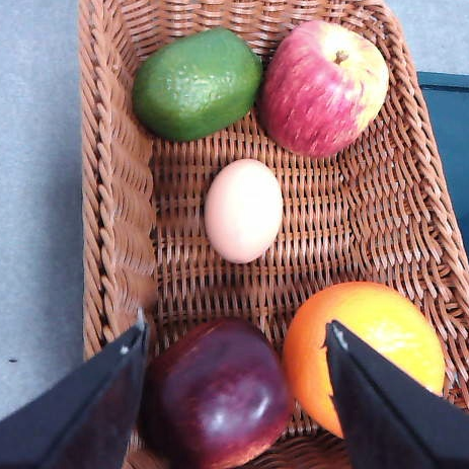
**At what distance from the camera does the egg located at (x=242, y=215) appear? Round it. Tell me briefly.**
It's 24 cm away.

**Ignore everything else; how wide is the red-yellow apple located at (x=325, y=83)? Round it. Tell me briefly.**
The red-yellow apple located at (x=325, y=83): about 7 cm.

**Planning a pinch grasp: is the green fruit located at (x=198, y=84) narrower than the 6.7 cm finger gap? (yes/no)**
Yes.

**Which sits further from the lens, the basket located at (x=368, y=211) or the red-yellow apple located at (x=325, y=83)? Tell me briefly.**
The more distant is the basket.

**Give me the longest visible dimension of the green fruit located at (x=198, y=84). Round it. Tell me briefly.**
8 cm.

